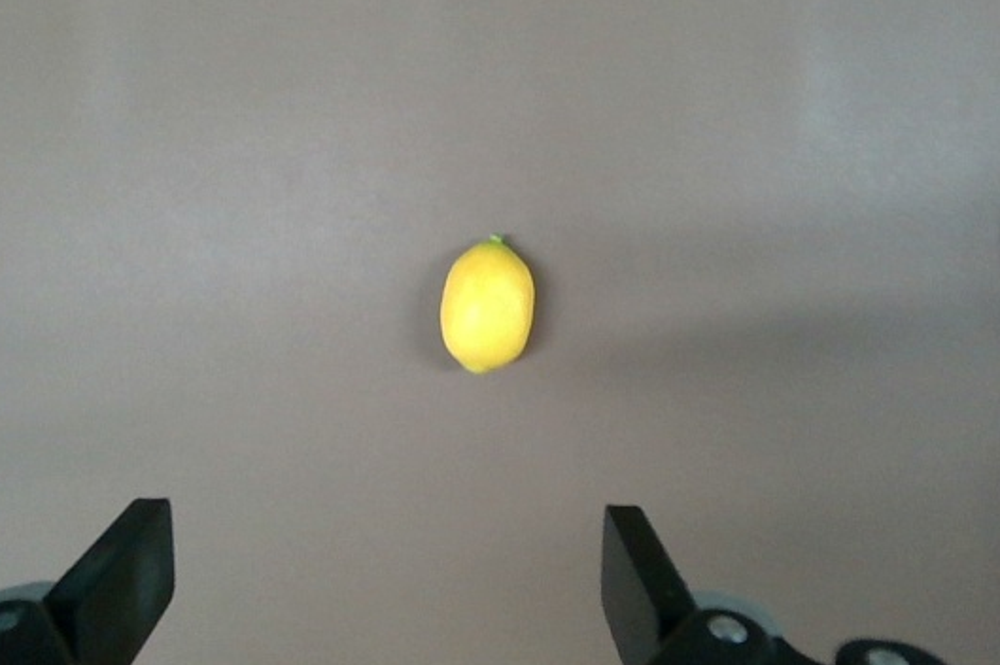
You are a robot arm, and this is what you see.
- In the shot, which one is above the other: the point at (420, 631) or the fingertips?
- The fingertips.
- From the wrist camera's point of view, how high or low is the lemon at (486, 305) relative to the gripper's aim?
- Up: 0.8 cm.
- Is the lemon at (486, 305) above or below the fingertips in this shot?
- Above.
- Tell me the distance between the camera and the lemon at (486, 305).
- 48.3 cm.
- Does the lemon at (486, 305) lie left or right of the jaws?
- Right.
